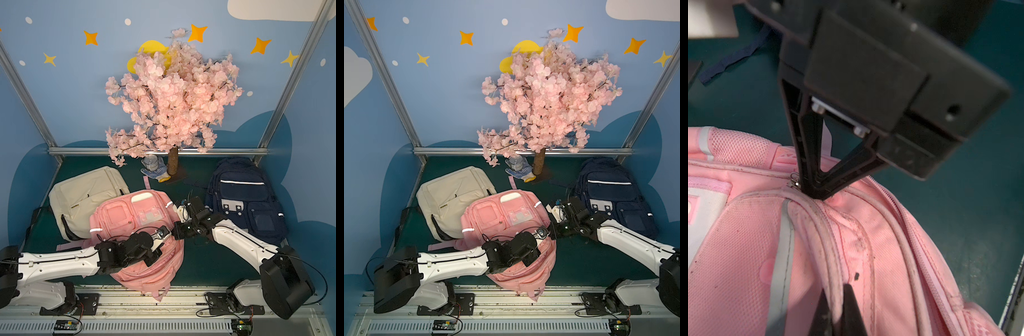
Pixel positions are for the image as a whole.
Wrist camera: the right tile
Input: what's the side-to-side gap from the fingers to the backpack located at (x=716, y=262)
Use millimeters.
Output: left: 90 mm
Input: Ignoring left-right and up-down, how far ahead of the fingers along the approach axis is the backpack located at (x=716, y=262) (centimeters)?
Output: roughly 3.5 cm
